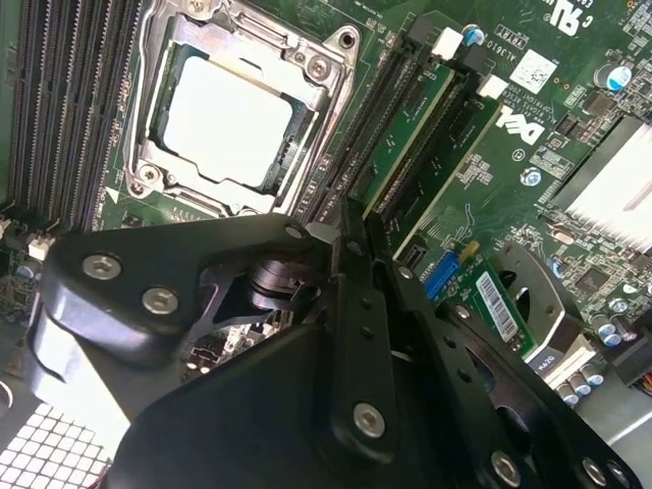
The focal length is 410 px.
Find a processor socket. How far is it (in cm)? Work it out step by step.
Pixel: (248, 99)
Edge pixels: (148, 93), (332, 131)
Apparent size = √((332 - 148)² + (131 - 93)²) = 188 px
Physical size ≈ 7.2 cm
Depth = focal length · physical size / apparent size = 410 · 7.2 / 188 = 15.7 cm
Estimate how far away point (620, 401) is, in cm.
21.1
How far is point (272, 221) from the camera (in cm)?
11.7
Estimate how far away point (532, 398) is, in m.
0.10
